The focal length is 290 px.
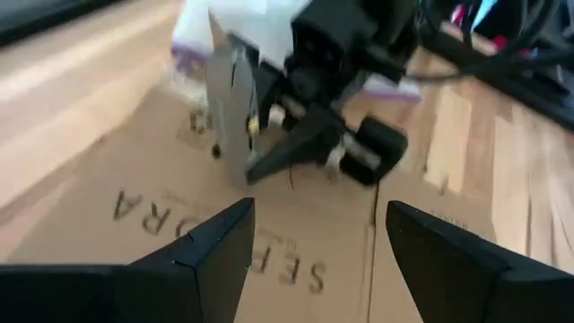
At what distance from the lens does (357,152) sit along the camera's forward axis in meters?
0.245

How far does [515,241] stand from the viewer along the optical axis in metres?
0.348

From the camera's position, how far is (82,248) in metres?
0.211

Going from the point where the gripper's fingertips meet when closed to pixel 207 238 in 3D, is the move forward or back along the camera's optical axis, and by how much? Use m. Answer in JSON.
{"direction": "back", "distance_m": 0.038}

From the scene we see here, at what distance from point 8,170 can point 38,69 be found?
0.381 ft

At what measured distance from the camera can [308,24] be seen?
20.8 cm

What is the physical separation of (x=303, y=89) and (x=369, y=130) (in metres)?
0.064

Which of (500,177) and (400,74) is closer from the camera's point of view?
(400,74)

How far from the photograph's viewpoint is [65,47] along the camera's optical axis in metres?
0.307

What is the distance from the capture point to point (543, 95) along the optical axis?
1.770 ft

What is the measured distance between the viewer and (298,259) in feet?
0.825

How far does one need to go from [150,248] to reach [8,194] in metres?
0.112

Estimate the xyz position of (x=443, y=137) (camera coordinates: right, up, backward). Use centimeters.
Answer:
(22.4, 3.8, -42.1)

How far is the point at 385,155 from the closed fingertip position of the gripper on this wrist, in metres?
0.139

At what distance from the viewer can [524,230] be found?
364 mm

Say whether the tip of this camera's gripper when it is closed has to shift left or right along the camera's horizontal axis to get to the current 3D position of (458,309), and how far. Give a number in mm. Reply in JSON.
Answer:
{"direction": "right", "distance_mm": 27}

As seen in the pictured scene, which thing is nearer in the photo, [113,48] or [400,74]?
[400,74]

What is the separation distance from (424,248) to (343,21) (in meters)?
0.181

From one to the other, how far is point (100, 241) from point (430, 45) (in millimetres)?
583

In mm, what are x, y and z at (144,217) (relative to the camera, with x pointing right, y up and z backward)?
(-118, -44, -236)

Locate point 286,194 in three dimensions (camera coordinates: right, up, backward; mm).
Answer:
(-3, -30, -284)

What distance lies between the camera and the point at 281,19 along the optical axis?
43.2 cm

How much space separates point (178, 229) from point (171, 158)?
0.228ft

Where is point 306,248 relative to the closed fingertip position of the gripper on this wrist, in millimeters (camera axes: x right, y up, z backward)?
(5, -56, -150)
